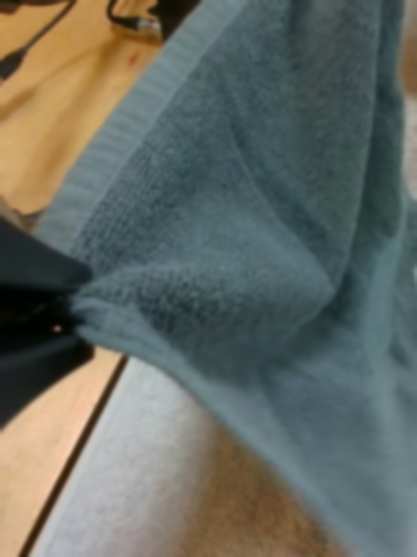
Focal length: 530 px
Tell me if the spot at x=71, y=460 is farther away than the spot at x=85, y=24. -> No
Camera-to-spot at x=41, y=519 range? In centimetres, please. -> Approximately 32.2 centimeters.
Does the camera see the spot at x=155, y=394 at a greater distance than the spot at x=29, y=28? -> No
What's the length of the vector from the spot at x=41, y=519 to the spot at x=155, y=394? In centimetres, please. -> ~10.0 centimeters
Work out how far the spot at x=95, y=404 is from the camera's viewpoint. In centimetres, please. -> 35.4 centimeters.
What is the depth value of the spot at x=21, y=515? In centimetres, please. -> Maybe 32.4 centimeters.
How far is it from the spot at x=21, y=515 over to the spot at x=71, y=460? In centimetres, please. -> Around 4.1 centimeters, point to point.
